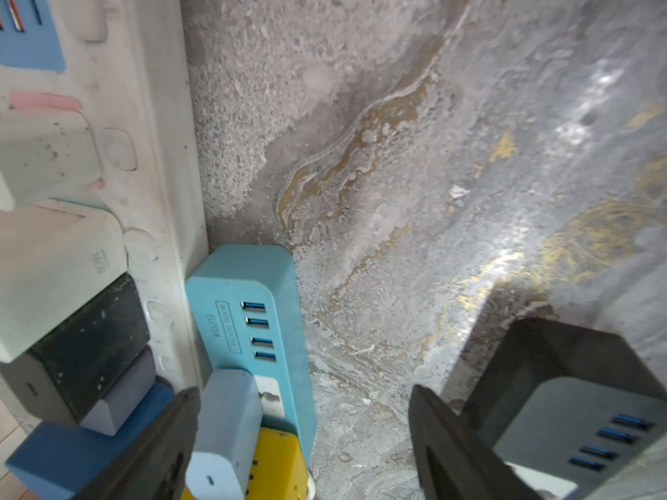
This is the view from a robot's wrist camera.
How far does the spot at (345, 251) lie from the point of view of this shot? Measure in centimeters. 14.4 centimeters or so.
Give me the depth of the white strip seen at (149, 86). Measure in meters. About 0.094 meters from the camera.
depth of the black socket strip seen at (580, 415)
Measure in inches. I'd estimate 4.9 inches.
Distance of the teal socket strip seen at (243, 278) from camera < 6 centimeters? nope
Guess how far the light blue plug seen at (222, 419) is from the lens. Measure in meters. 0.130 meters from the camera.
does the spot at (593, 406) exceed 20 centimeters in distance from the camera nope
